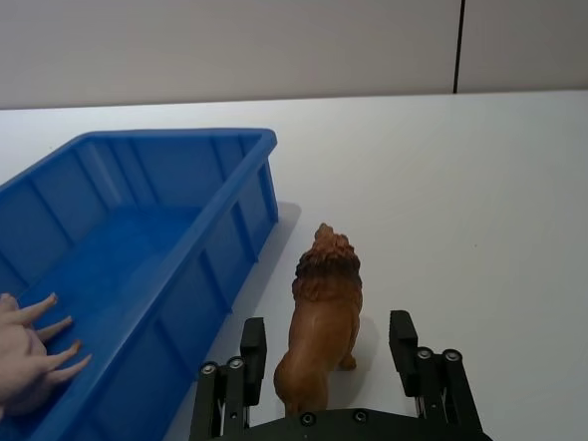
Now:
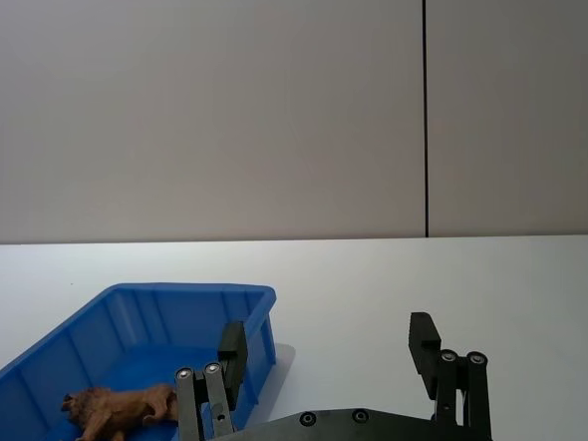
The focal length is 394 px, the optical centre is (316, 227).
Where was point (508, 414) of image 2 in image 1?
[551, 273]
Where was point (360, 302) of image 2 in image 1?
[376, 160]
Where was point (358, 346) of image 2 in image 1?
[373, 205]
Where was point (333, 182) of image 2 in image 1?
[346, 23]
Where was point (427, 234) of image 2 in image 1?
[455, 90]
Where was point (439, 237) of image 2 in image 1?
[470, 94]
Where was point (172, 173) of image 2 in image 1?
[152, 15]
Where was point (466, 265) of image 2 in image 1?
[502, 122]
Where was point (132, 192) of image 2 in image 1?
[108, 42]
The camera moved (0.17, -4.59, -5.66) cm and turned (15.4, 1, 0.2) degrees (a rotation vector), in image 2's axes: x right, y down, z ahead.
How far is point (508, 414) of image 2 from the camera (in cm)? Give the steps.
In image 1: (551, 273)
Lens distortion: small
With the camera's turn undone = (551, 273) rotated by (-15.4, -1, -0.2) degrees = (558, 385)
Disparity in x = 558 − 508 = 50 px
Pixels from centre = 558 − 316 = 242 px
Depth = (focal length × move right − pixels from centre × move ahead) / disparity = (394 × 0.17 − 242 × (-5.66)) / 50 = (66.98 − (-1369.72)) / 50 = 1436.7 / 50 = 28.7 cm
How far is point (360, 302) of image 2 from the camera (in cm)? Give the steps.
In image 1: (376, 160)
Lens distortion: small
With the camera's turn undone = (376, 160) rotated by (-15.4, -1, -0.2) degrees = (368, 267)
Disparity in y = 267 − 302 = -35 px
Pixels from centre = 267 − 227 = 40 px
Depth = (focal length × move down − pixels from centre × move ahead) / disparity = (394 × (-4.59) − 40 × (-5.66)) / (-35) = (-1808.46 − (-226.4)) / (-35) = -1582.06 / (-35) = 45.2 cm
